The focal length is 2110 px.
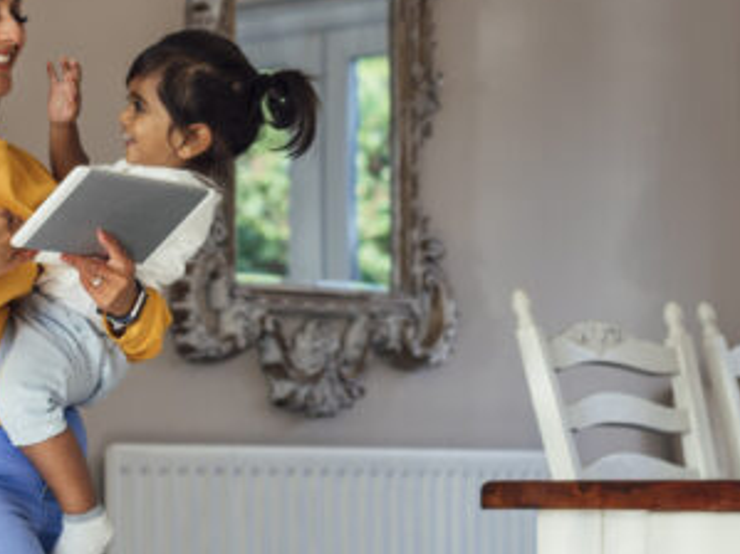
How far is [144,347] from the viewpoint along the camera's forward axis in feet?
7.78

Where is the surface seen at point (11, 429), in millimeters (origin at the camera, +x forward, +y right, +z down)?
(2207, -369, 157)

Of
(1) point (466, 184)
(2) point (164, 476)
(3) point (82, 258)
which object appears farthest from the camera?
(1) point (466, 184)

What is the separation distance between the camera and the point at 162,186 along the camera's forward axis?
219 cm

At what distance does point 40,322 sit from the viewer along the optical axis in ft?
7.67

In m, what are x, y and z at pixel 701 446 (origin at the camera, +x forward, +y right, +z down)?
(3.59, 0.57, 0.29)

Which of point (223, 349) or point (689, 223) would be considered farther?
point (689, 223)

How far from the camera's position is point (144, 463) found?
3.88m

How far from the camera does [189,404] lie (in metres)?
4.11

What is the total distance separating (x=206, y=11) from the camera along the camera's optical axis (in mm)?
4098

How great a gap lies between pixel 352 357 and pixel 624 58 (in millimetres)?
1312

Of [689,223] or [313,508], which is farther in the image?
[689,223]

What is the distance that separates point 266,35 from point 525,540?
52.3 inches

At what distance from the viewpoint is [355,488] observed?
4.32m

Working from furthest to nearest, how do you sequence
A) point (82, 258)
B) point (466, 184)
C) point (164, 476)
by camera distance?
point (466, 184), point (164, 476), point (82, 258)

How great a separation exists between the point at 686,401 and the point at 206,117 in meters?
1.43

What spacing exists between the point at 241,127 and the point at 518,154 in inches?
100.0

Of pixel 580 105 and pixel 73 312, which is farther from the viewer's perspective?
pixel 580 105

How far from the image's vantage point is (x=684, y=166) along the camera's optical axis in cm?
547

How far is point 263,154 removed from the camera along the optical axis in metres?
4.26

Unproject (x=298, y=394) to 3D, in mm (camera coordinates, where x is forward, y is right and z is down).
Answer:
(4289, -145, 238)

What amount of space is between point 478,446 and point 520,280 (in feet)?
1.37

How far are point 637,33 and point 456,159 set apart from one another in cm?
82
